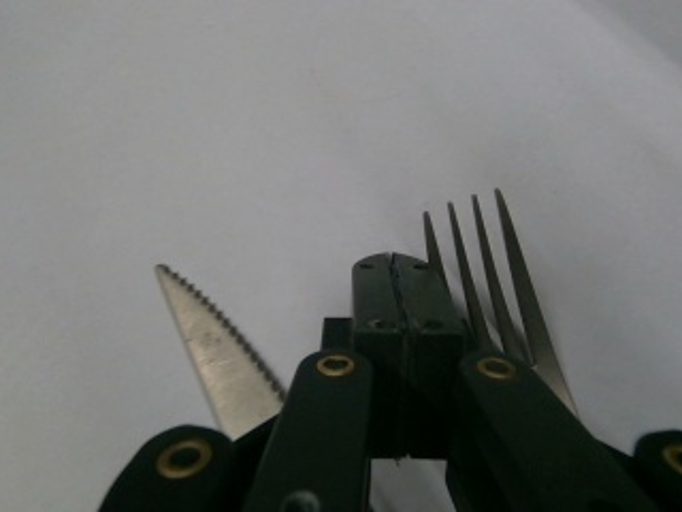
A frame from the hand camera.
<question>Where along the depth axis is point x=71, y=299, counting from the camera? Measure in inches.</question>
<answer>Roughly 5.0 inches.</answer>
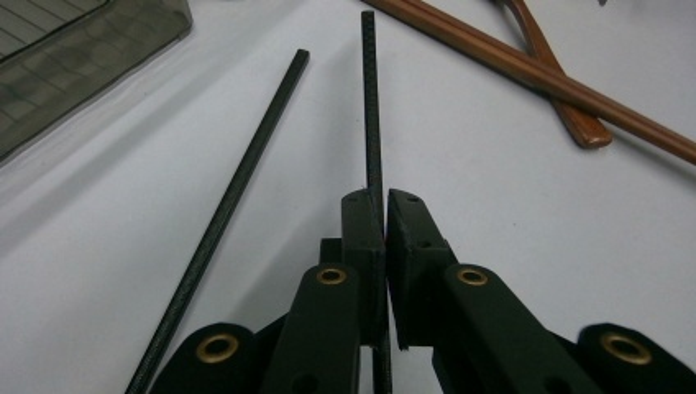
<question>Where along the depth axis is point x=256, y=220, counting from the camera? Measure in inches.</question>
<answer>Roughly 5.4 inches.</answer>
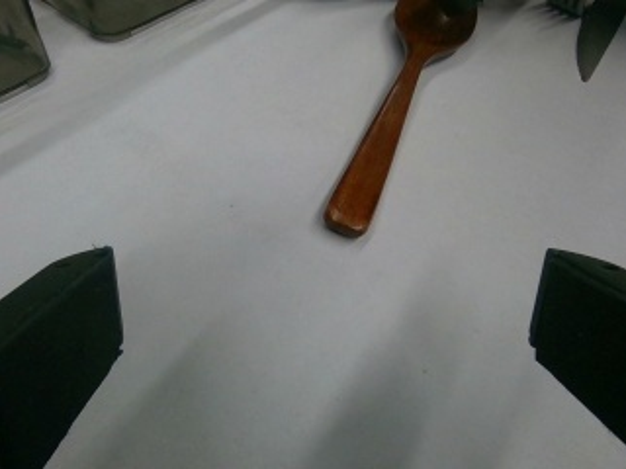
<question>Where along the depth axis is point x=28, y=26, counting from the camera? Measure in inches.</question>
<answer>Roughly 5.9 inches.</answer>
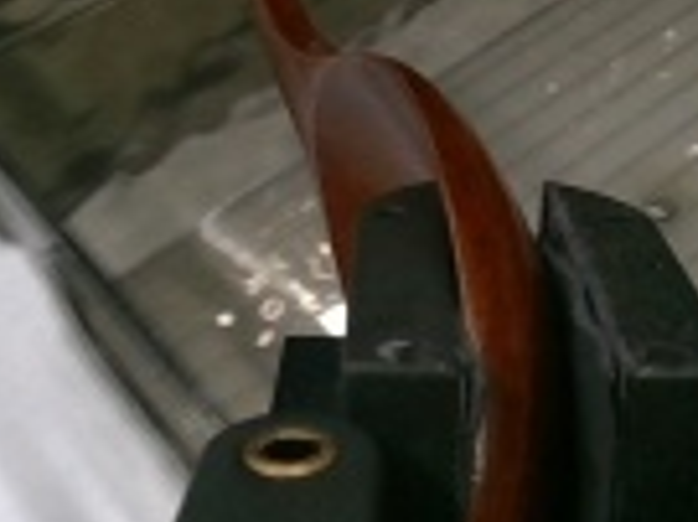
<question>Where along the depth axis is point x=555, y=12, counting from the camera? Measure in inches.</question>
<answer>Roughly 12.7 inches.</answer>
